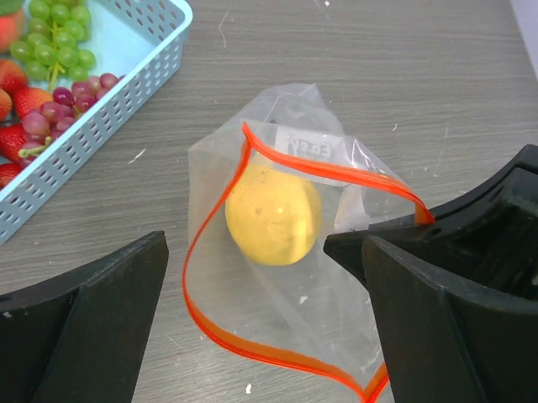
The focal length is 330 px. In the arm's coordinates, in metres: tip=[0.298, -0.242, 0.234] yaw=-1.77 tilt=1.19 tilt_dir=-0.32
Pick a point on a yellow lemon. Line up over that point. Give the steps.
Yellow lemon: at (279, 205)
Spot straight below the gripper: (206, 274)
Error right in the picture ≈ 0.034 m
Error up in the picture ≈ 0.040 m
Picture right, in the arm's axes = (cos(yaw), sin(yaw)) = (cos(-1.77), sin(-1.77)) = (-0.198, -0.980)
Picture up, in the arm's axes = (-sin(yaw), cos(yaw)) = (0.980, -0.198)
Move = error right × picture right + error up × picture up = 0.034 × (-0.198, -0.980) + 0.040 × (0.980, -0.198) = (0.032, -0.041) m
Target = tip + move = (0.298, -0.242) + (0.032, -0.041) = (0.330, -0.283) m
Distance to move = √(0.032² + (-0.041)²) = 0.052 m
Lined up before moving (within 0.02 m)? 0.052 ≥ 0.02, so no
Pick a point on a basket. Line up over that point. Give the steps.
Basket: at (152, 27)
Spot straight below the gripper: (206, 274)
Error right in the picture ≈ -0.080 m
Error up in the picture ≈ 0.262 m
Picture right, in the arm's axes = (cos(yaw), sin(yaw)) = (cos(-1.77), sin(-1.77)) = (-0.198, -0.980)
Picture up, in the arm's axes = (-sin(yaw), cos(yaw)) = (0.980, -0.198)
Move = error right × picture right + error up × picture up = -0.080 × (-0.198, -0.980) + 0.262 × (0.980, -0.198) = (0.273, 0.027) m
Target = tip + move = (0.298, -0.242) + (0.273, 0.027) = (0.571, -0.215) m
Distance to move = √(0.273² + 0.027²) = 0.274 m
Lined up before moving (within 0.02 m)? 0.274 ≥ 0.02, so no
